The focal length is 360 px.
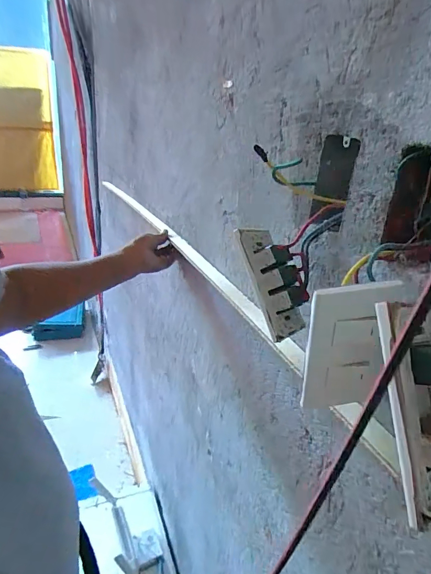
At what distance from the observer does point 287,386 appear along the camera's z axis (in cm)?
47.9

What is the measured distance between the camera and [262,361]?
1.733 feet

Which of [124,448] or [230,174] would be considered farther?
[124,448]

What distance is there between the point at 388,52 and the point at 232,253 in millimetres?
348

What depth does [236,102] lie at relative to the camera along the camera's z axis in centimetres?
51.9

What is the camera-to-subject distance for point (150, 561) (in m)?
1.06

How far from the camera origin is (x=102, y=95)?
1.58 meters

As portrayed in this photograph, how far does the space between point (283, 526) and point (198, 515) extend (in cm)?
39.9

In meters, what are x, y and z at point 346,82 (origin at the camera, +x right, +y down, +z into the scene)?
(0.122, -0.191, 0.336)

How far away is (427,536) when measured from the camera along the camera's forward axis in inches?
12.35

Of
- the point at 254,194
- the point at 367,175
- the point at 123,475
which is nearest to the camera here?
the point at 367,175

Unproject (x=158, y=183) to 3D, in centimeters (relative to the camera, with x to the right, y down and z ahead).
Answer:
(-16.1, -29.4, 101.9)

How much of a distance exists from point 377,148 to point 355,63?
0.08 metres

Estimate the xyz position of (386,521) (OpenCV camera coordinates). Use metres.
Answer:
(0.160, 0.218, 0.349)

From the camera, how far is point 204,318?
0.73m

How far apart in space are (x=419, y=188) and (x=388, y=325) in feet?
0.48

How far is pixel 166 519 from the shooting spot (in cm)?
114.5

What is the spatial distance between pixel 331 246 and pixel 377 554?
0.31m

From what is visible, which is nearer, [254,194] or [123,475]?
[254,194]

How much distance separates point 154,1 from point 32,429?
124.8cm

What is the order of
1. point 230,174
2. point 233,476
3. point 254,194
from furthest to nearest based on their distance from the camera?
point 233,476 → point 230,174 → point 254,194

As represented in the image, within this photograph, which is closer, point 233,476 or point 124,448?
point 233,476

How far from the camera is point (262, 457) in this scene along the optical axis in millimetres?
555
